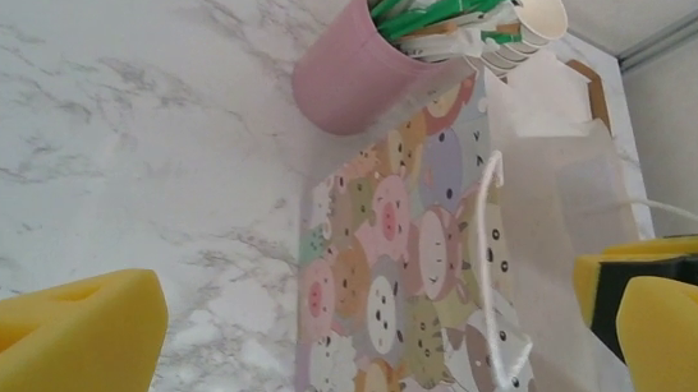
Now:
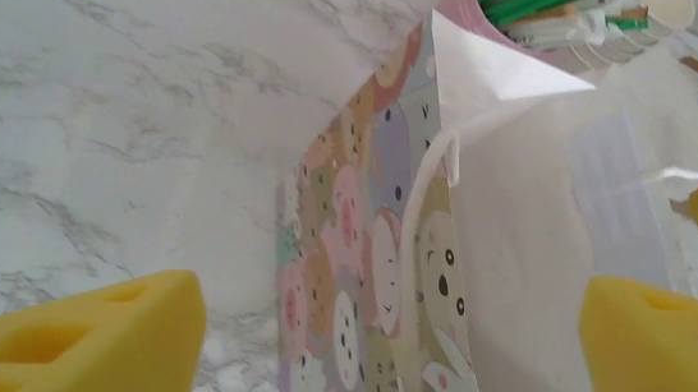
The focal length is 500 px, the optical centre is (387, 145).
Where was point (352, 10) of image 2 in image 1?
[256, 22]
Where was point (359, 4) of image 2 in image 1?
[263, 16]
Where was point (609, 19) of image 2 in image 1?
[486, 34]
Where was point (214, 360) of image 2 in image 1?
hidden
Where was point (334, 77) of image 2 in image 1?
[239, 88]
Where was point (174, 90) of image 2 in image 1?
[70, 107]
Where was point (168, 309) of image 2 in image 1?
on the gripper
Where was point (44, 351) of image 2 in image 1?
on the gripper
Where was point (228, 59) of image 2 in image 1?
[127, 74]
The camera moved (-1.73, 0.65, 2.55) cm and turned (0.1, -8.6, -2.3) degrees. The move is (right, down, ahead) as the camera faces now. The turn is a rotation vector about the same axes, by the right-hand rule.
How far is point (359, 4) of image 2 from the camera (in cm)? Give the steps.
In image 1: (263, 16)
Lens distortion: small
Corrected for the turn = (263, 16) rotated by (-0.1, 8.6, 2.3) degrees = (345, 17)
Parallax in x = 345 - 359 = -14 px
Pixels from centre = 345 - 387 = -42 px
Depth = (focal length * move right - pixels from centre * move ahead) / parallax = (500 * (-1.73) - (-42) * 2.55) / (-14) = (-865 - (-107.1)) / (-14) = -757.9 / (-14) = 54.1 cm
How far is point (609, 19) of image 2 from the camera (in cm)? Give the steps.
In image 1: (486, 34)
Lens distortion: small
Corrected for the turn = (486, 34) rotated by (-0.1, 8.6, 2.3) degrees = (572, 36)
Parallax in x = 572 - 609 = -37 px
Pixels from centre = 572 - 387 = 185 px
Depth = (focal length * move right - pixels from centre * move ahead) / parallax = (500 * (-1.73) - 185 * 2.55) / (-37) = (-865 - 471.75) / (-37) = -1336.75 / (-37) = 36.1 cm
